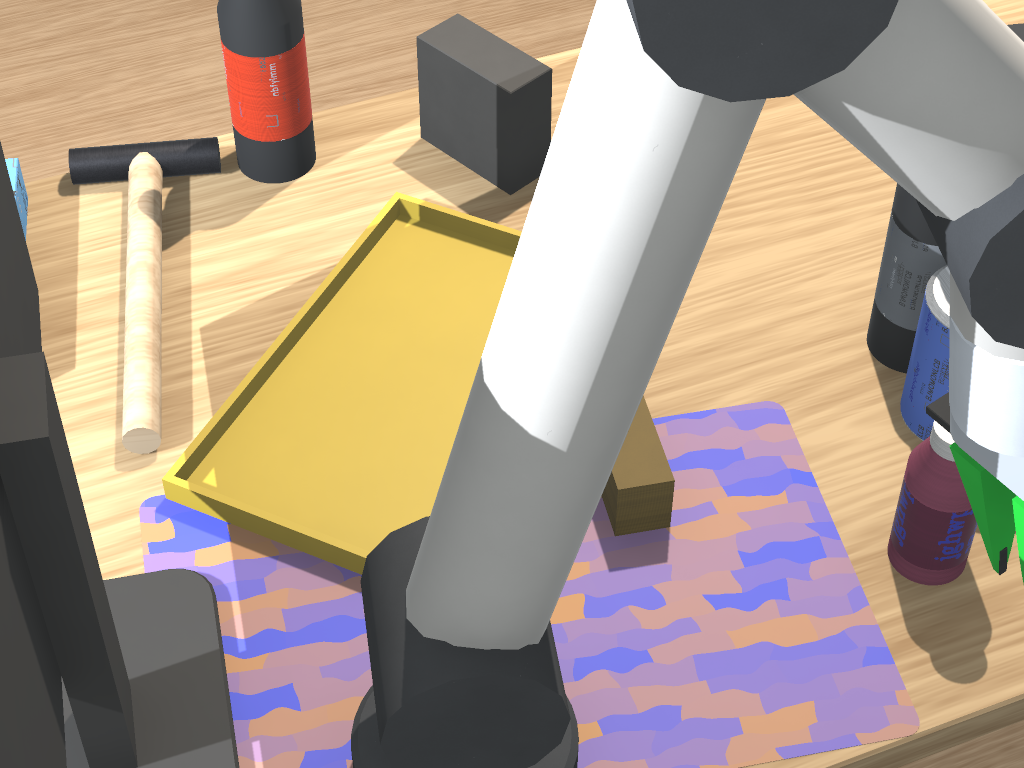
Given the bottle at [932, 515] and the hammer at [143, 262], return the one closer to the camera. the bottle
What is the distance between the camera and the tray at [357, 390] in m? approx. 1.212m
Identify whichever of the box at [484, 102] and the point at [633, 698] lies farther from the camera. the box at [484, 102]
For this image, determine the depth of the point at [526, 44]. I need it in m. approx. 2.774m
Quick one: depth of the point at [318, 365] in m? approx. 1.228m
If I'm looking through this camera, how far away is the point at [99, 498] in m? approx. 1.150m
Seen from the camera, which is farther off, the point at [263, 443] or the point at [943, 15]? the point at [263, 443]
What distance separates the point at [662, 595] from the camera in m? approx. 1.096m
